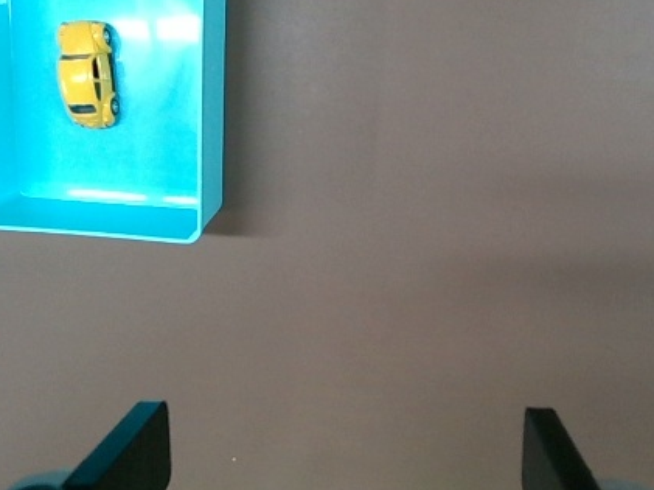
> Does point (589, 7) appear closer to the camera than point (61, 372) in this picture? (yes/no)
Yes.
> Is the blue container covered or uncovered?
It is uncovered.
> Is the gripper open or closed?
The gripper is open.
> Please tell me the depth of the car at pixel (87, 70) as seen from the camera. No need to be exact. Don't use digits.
Sixty centimetres.
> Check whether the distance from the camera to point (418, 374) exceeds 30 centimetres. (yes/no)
Yes.
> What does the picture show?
A yellow toy car sits in a blue bin on a plain brownish surface, with two dark gripper fingers at the bottom edge.
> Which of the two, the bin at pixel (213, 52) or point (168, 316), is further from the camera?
Point (168, 316).
